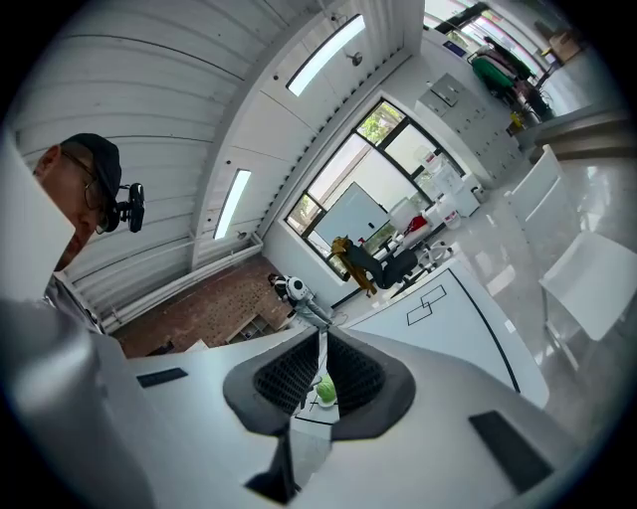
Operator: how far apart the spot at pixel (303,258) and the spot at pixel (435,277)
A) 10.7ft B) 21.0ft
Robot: A
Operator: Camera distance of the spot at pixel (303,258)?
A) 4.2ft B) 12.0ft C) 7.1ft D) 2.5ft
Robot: B
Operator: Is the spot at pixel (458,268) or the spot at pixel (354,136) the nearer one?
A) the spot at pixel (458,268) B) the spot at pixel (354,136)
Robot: A
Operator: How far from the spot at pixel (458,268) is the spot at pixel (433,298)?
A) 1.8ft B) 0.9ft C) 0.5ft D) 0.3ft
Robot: C
